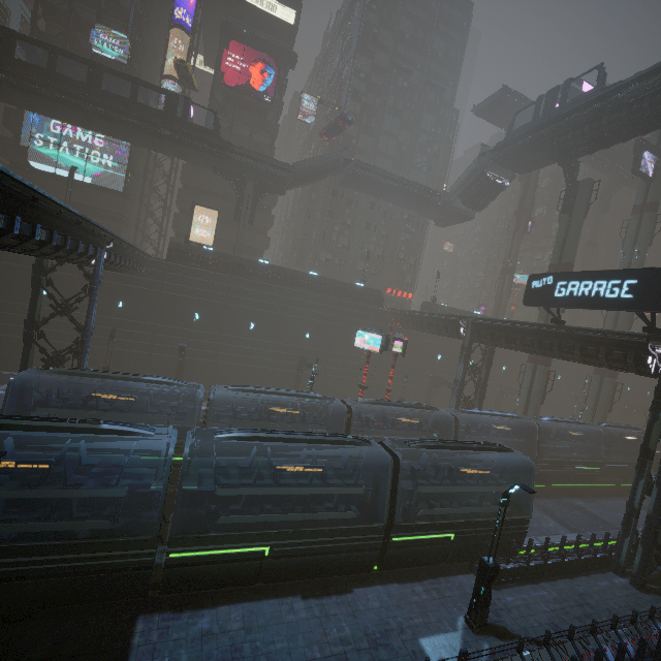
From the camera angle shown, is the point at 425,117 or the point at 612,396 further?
the point at 425,117

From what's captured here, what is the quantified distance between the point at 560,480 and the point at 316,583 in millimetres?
23905

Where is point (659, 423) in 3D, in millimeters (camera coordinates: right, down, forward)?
(16018, 4552, 16094)

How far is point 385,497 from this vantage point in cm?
1342

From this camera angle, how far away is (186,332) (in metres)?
32.5

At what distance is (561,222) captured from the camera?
3272cm

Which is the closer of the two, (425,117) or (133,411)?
(133,411)

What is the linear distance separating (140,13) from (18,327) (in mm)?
37684

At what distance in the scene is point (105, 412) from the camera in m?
15.6

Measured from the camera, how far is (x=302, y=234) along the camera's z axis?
49.8 m

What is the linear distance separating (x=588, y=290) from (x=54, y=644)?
2498 cm

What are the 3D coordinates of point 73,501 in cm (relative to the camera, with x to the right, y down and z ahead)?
(-863, 575, 1112)

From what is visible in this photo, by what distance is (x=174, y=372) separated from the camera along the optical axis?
107ft

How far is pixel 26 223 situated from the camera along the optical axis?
35.9ft

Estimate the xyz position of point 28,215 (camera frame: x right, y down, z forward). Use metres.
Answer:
(-9.95, -3.79, 10.89)

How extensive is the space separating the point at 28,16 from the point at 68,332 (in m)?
49.8

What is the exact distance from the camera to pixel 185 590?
11.1m

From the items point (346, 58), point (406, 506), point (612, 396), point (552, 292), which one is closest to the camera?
point (406, 506)

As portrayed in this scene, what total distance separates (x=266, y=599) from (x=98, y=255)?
1801cm

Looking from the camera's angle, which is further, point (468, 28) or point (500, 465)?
point (468, 28)

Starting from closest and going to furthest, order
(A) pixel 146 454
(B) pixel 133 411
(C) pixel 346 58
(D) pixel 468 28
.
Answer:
(A) pixel 146 454
(B) pixel 133 411
(C) pixel 346 58
(D) pixel 468 28

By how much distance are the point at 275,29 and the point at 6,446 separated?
176ft

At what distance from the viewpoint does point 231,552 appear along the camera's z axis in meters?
11.2
